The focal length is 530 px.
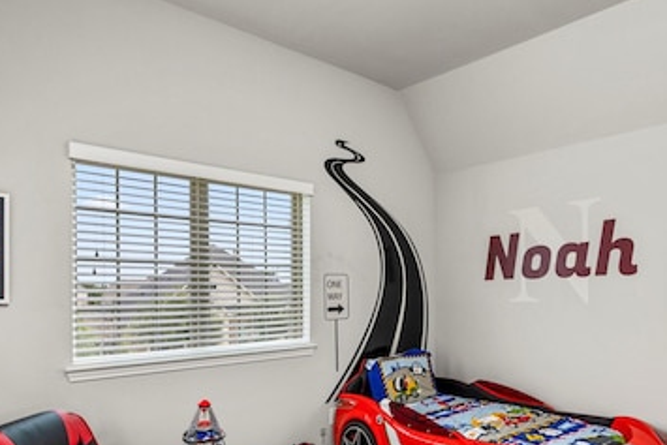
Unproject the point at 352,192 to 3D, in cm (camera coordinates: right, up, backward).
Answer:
(17, 21, -410)

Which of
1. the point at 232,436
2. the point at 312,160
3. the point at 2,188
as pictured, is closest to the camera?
the point at 2,188

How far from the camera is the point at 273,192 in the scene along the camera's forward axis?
147 inches

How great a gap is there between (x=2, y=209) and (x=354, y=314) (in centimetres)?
223

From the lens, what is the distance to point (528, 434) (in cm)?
282

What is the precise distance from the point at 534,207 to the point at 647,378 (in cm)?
146

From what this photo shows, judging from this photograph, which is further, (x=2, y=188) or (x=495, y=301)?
(x=495, y=301)

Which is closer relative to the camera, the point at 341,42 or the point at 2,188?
the point at 2,188

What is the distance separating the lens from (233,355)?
339 centimetres

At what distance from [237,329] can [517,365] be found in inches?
83.0

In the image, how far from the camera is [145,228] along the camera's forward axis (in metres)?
3.20

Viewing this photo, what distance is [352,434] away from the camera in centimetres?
348

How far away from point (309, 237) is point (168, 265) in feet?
3.26

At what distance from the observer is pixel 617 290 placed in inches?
130

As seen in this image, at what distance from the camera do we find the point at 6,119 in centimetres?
285

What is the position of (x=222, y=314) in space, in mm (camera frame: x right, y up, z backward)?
(-681, -604, -3430)

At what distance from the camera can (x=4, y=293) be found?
271 centimetres

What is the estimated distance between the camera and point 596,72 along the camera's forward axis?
3.28 m

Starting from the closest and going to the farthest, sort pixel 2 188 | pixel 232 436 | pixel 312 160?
pixel 2 188
pixel 232 436
pixel 312 160

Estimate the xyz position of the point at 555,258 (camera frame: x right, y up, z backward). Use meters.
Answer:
(1.64, -0.27, -3.69)

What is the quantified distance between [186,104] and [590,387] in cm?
320

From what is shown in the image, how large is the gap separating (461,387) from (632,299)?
1.41m
